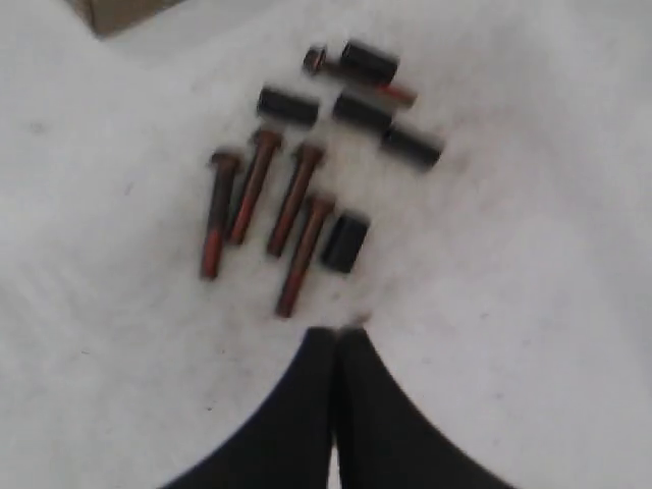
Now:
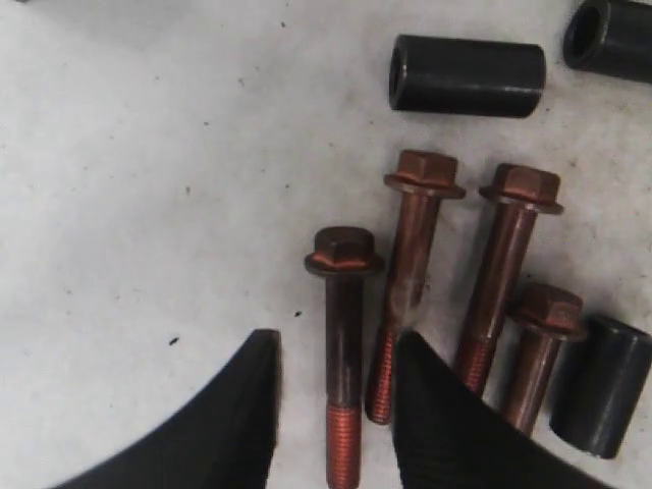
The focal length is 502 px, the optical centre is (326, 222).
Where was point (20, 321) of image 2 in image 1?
[56, 140]
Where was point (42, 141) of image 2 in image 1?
[95, 51]
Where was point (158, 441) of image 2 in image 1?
on the gripper
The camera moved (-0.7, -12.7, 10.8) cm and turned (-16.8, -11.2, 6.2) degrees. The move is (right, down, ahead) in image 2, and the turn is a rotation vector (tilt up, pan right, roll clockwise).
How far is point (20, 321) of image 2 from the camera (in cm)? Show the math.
Match in image 1: (56, 140)
Lens distortion: small
With the camera's turn undone = (56, 140) rotated by (16.8, 11.2, -6.2) degrees = (141, 17)
Disparity in y = 17 − 321 = -304 px
Pixels from centre = 17 − 222 = -205 px
Depth = (focal length × move down − pixels from centre × move ahead) / disparity = (502 × (-12.7) − (-205) × 10.8) / (-304) = (-6375.4 − (-2214)) / (-304) = -4161.4 / (-304) = 13.7 cm
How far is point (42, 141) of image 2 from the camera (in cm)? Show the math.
Match in image 1: (95, 51)
Lens distortion: small
With the camera's turn undone = (95, 51) rotated by (16.8, 11.2, -6.2) degrees = (156, -91)
Disparity in y = -91 − 141 = -232 px
Pixels from centre = -91 − 222 = -313 px
Depth = (focal length × move down − pixels from centre × move ahead) / disparity = (502 × (-12.7) − (-313) × 10.8) / (-232) = (-6375.4 − (-3380.4)) / (-232) = -2995 / (-232) = 12.9 cm
